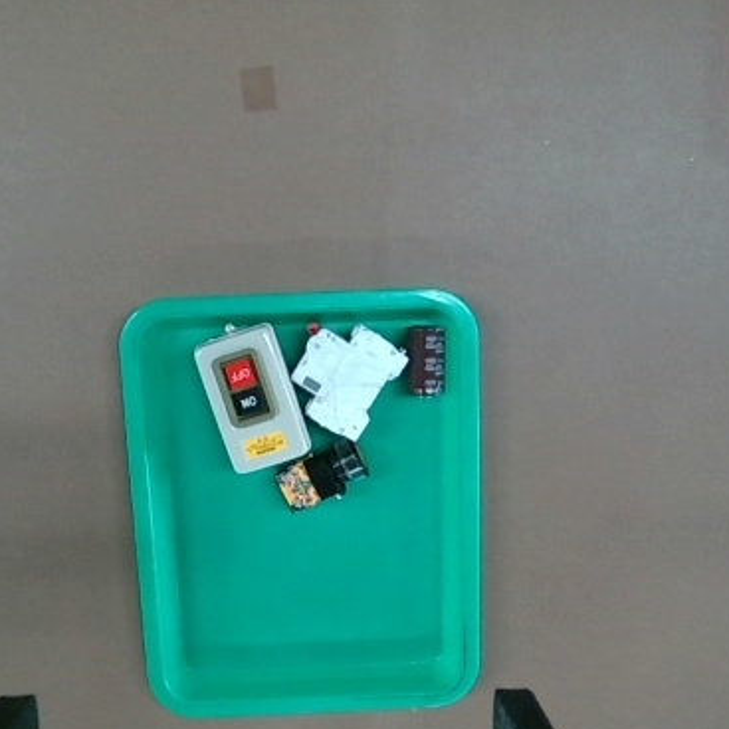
<question>Estimate the green tray's real width, not how big it looks in the image.</question>
<answer>26.7 cm</answer>
